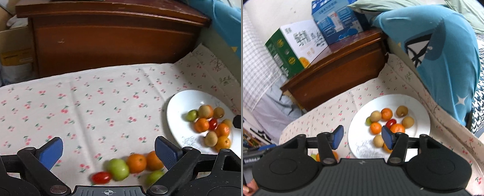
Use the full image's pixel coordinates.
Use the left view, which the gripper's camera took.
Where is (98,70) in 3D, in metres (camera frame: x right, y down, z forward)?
(-0.051, -0.065, 0.400)

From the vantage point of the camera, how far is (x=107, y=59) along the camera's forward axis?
43.1 centimetres

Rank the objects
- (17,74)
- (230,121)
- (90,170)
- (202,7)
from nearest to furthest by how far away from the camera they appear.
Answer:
(90,170) < (230,121) < (202,7) < (17,74)

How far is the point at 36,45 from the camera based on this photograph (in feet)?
1.132

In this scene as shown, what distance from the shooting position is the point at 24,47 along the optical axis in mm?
456

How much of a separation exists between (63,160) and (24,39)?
0.391 meters

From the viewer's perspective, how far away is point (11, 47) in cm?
43.5

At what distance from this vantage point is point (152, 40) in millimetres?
424

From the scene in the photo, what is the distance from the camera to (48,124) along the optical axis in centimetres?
28.0

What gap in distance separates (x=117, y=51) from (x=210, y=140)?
29.7 centimetres

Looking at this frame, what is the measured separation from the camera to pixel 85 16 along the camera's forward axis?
0.330 meters

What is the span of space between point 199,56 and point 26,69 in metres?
0.549

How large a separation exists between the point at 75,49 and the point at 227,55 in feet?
1.257

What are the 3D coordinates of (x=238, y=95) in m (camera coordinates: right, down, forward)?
(0.291, -0.006, 0.348)

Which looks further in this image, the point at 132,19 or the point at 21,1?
the point at 132,19

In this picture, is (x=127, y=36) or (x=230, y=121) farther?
(x=127, y=36)

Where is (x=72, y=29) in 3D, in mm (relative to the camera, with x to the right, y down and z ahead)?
(-105, -151, 344)

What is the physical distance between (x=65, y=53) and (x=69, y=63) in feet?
0.097

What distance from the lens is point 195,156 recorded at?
0.089 metres

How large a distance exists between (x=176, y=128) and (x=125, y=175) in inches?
5.60

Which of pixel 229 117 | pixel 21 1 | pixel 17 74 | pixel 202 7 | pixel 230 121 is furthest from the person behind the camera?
pixel 17 74

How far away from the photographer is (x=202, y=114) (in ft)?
1.051

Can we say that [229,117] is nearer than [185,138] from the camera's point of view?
No
